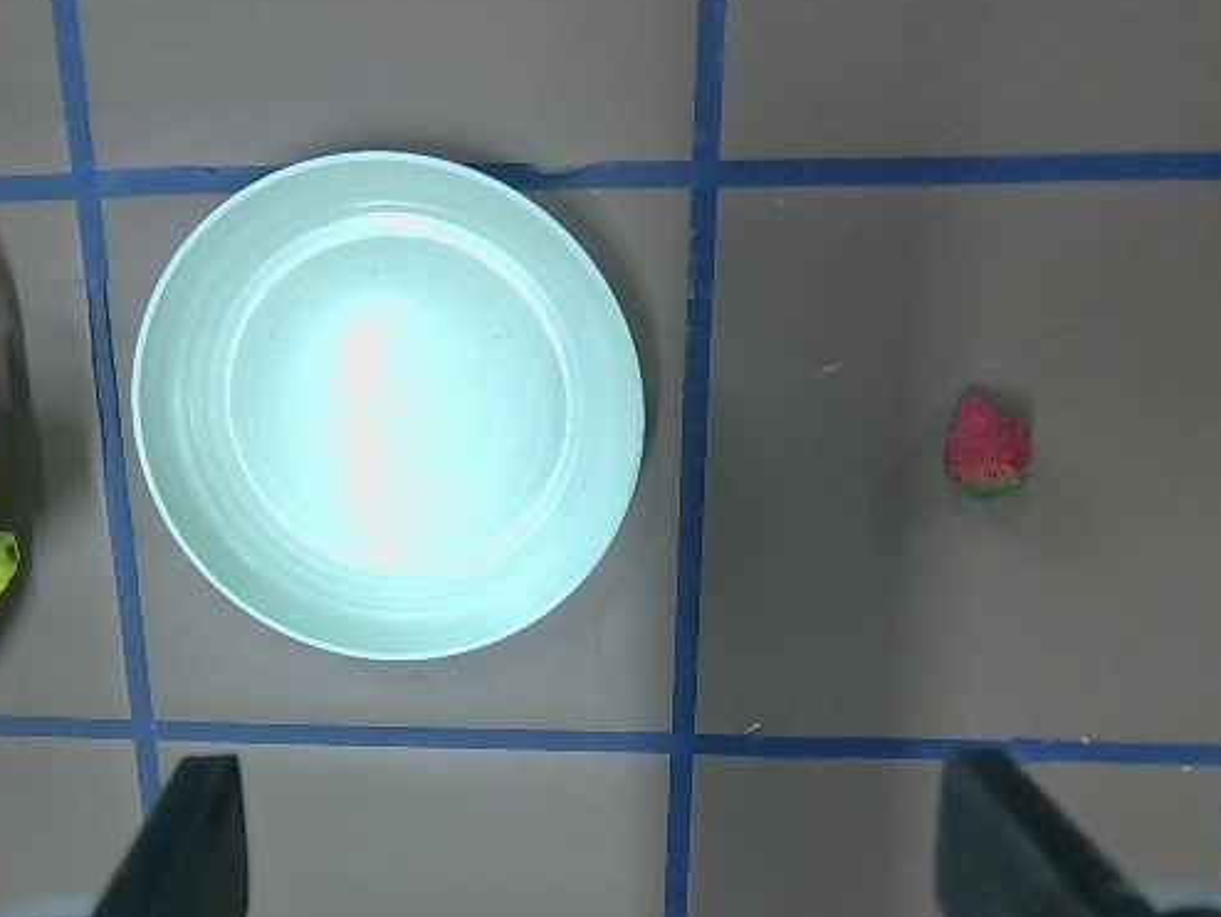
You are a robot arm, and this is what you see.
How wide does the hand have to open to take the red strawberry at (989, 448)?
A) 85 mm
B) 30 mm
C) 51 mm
B
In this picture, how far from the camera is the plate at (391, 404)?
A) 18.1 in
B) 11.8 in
A
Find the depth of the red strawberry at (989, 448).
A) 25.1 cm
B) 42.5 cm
B
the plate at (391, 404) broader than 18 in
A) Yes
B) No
B
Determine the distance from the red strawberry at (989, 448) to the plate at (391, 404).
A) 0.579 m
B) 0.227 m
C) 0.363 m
B
